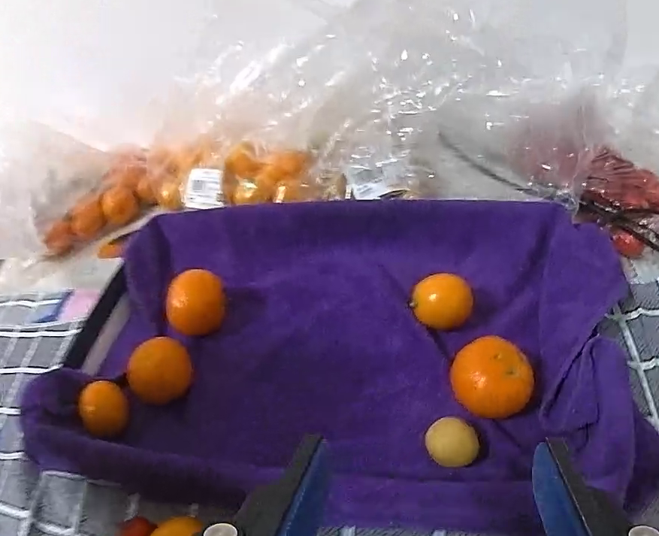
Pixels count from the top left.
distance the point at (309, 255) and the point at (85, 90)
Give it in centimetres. roughly 38.1 cm
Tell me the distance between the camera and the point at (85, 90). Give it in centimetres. Depth: 47.6 cm.
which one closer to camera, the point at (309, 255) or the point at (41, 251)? Should be the point at (309, 255).
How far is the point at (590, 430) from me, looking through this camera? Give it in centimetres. Roughly 18.2 cm.
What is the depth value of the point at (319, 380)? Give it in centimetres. 25.8 cm.
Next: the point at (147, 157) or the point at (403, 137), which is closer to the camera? The point at (403, 137) is closest.
